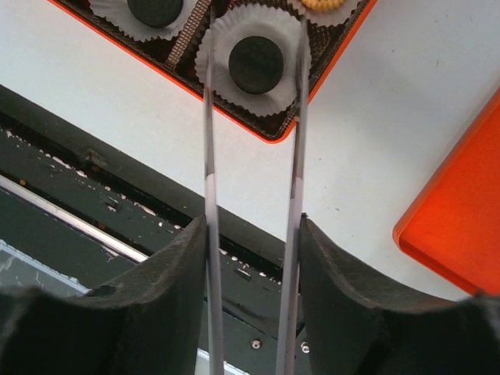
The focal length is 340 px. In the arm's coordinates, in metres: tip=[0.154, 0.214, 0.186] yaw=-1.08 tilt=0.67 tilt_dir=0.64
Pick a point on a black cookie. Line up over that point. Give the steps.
Black cookie: pixel (255, 64)
Spot straight below the gripper: (277, 163)
Gap right in the image ≈ -0.019 m
Gap up in the image ≈ 0.087 m
Image right, in the arm's axes = (cos(yaw), sin(yaw)) = (cos(-1.08), sin(-1.08)) = (0.471, -0.882)
Image up, in the arm's axes = (-sin(yaw), cos(yaw)) = (0.882, 0.471)
Move = gap right * image right + gap up * image up = -0.019 * (0.471, -0.882) + 0.087 * (0.882, 0.471) = (0.068, 0.058) m
Target = tip + move = (0.154, 0.214) + (0.068, 0.058) = (0.222, 0.272) m
Length of the move = sqrt(0.068^2 + 0.058^2) = 0.089 m
Lined up before the move (within 0.02 m)? 0.089 >= 0.02, so no
